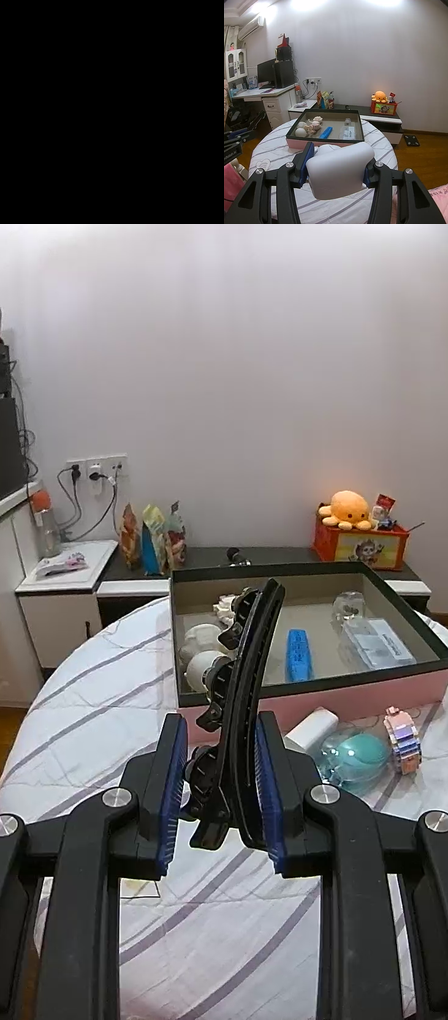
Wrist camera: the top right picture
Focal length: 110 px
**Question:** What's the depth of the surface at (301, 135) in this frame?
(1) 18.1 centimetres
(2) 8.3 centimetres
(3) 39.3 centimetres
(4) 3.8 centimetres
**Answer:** 3

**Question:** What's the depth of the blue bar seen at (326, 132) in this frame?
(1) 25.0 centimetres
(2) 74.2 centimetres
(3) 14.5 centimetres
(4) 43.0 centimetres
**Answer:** 4

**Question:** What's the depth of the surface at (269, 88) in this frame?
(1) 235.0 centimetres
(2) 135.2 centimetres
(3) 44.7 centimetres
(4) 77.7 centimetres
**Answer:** 2

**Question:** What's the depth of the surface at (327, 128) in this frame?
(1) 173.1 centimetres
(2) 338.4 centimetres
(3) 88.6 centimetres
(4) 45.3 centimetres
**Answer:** 4

